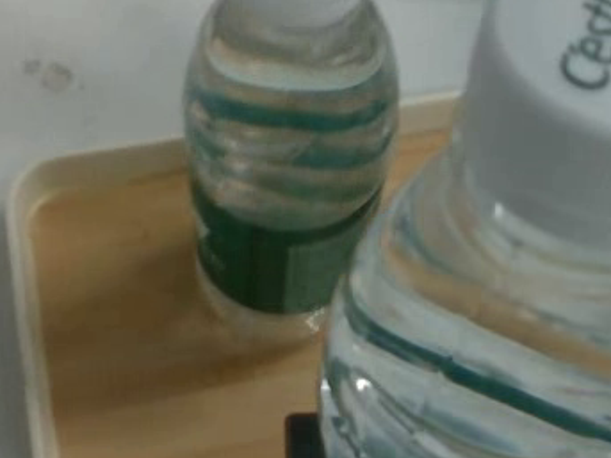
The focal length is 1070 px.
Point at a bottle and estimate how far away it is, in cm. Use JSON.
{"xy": [291, 95], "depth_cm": 24.7}
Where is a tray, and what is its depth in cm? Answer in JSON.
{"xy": [152, 412], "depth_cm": 35.9}
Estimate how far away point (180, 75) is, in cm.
41.9
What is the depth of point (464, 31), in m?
0.435
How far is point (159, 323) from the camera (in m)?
0.373
